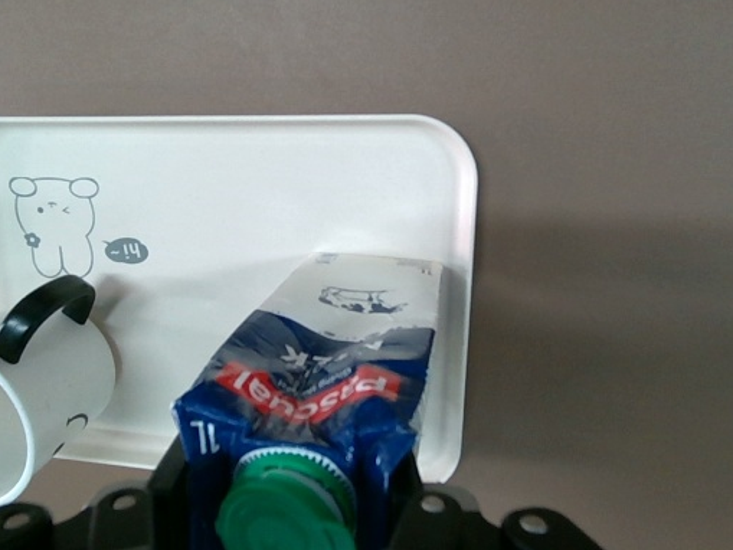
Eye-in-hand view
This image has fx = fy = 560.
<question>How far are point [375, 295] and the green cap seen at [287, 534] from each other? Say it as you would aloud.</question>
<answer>Twelve centimetres</answer>
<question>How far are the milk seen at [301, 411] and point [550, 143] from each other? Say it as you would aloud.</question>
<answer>Twenty-one centimetres</answer>
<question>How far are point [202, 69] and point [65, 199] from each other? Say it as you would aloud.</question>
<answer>Twelve centimetres</answer>
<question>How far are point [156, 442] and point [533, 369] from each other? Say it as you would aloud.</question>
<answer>Twenty-four centimetres</answer>
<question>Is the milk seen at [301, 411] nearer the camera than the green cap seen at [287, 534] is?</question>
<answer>No</answer>
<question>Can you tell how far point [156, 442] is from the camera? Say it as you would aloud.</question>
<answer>Thirty-six centimetres</answer>
